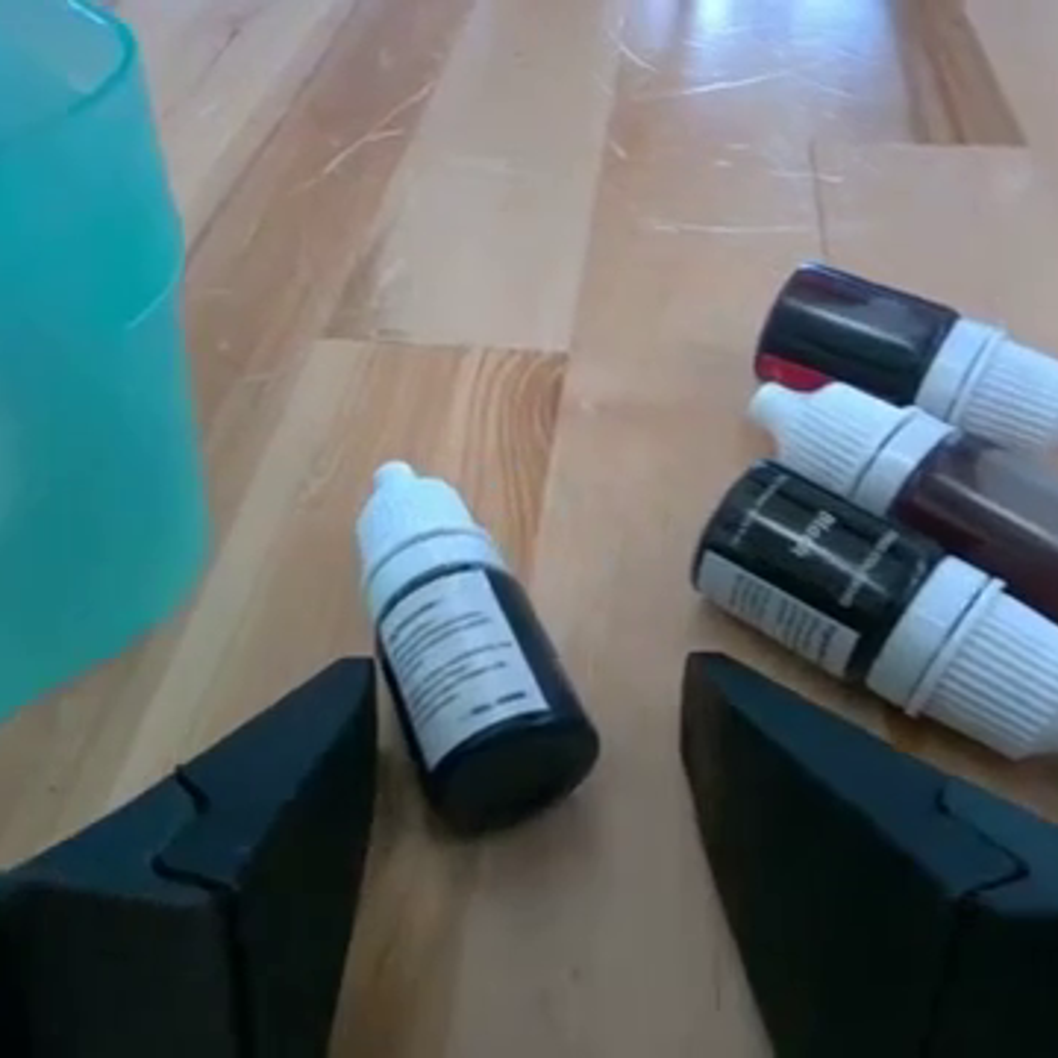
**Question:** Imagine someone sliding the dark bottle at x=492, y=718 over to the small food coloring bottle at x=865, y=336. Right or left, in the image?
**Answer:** right

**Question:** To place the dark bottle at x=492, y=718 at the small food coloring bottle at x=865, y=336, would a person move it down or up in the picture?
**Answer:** up

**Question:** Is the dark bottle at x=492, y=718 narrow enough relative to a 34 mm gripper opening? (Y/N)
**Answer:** Y.

